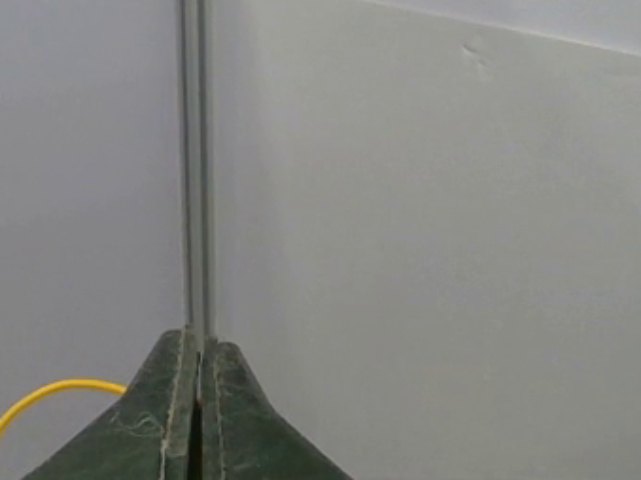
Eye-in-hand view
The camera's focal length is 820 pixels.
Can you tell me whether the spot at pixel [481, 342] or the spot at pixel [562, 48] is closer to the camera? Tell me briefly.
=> The spot at pixel [562, 48] is in front.
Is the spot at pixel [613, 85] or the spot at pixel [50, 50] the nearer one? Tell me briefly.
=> I'd say the spot at pixel [613, 85].
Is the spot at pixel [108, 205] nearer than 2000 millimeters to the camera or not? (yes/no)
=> yes
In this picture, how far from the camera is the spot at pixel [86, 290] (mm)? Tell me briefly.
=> That's 938 millimeters.
